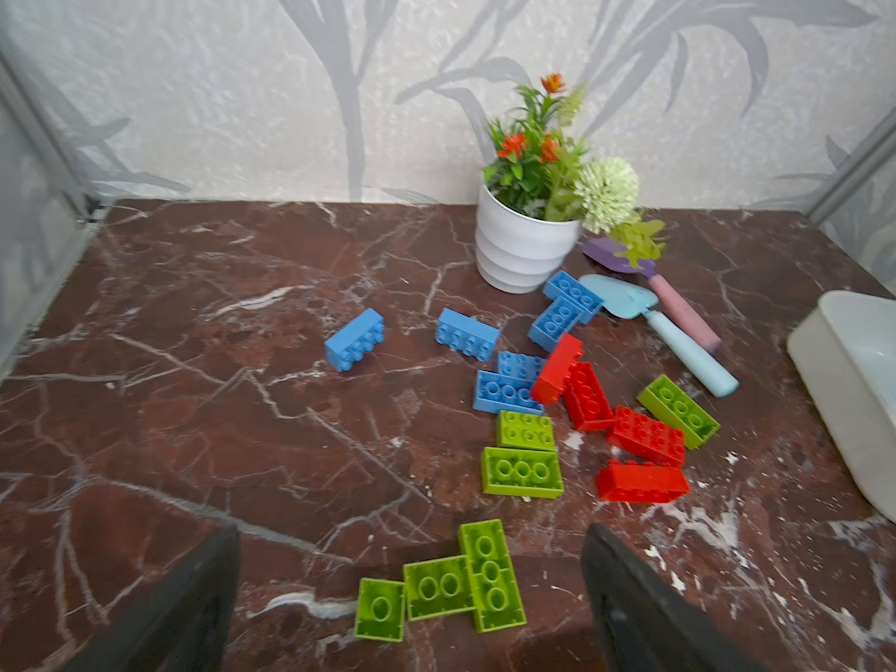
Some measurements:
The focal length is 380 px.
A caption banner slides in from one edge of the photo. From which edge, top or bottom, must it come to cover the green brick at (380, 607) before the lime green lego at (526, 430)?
Bottom.
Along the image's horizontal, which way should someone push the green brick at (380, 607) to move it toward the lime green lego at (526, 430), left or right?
Right.
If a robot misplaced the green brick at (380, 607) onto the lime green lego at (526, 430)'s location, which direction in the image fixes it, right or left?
Left.
